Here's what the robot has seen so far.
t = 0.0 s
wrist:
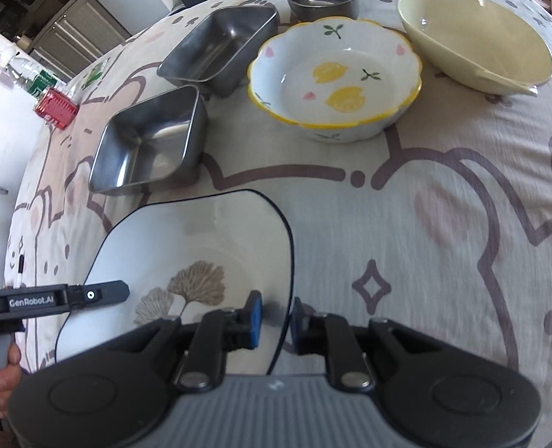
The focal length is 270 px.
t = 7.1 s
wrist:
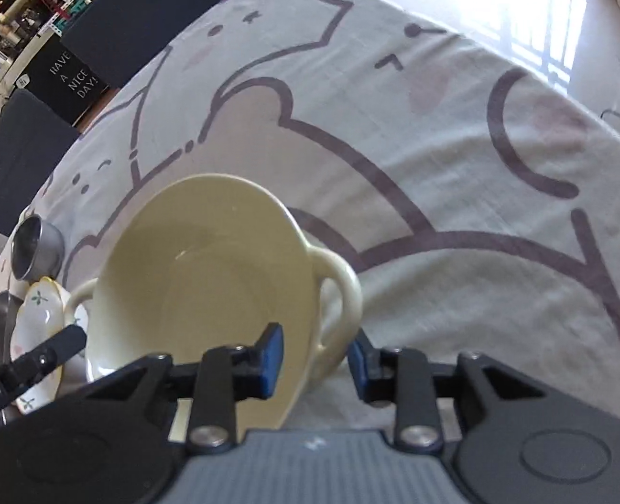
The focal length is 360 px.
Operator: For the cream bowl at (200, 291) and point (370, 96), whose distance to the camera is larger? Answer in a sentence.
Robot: It's point (370, 96).
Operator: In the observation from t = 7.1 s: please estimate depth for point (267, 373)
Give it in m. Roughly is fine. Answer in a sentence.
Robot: The depth is 0.09 metres.
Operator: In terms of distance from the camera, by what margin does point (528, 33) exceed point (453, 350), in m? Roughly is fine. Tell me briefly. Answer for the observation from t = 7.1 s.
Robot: Estimated 0.88 metres.
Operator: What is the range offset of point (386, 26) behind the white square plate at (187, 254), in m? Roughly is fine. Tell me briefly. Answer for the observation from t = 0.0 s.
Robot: 0.06 metres, approximately.
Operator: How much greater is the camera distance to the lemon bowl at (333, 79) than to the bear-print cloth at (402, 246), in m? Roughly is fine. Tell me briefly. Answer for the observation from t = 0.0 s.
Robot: 0.05 metres, approximately.
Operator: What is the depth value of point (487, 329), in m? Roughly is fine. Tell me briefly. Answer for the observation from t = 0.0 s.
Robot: 0.14 metres, roughly.
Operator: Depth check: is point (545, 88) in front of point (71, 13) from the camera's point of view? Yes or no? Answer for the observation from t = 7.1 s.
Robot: yes
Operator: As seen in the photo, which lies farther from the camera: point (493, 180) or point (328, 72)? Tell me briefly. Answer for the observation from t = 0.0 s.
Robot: Point (328, 72).
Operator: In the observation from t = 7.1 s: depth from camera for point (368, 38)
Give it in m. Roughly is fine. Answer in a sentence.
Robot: I'd say 0.26 metres.
